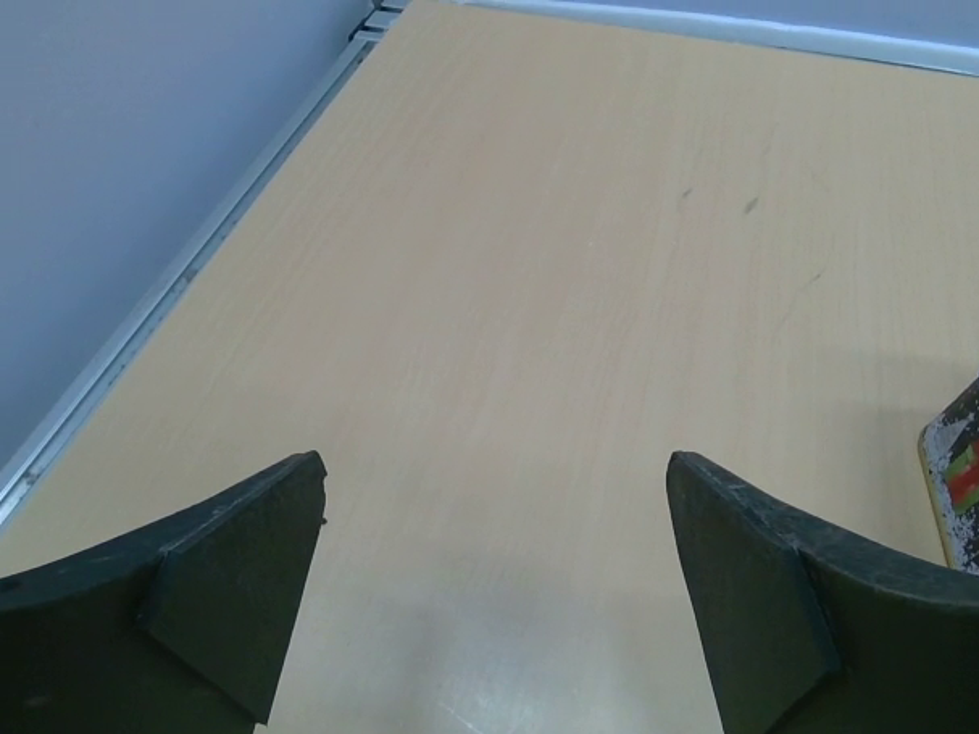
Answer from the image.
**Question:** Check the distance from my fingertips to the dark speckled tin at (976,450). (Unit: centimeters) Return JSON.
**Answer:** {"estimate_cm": 17.2}

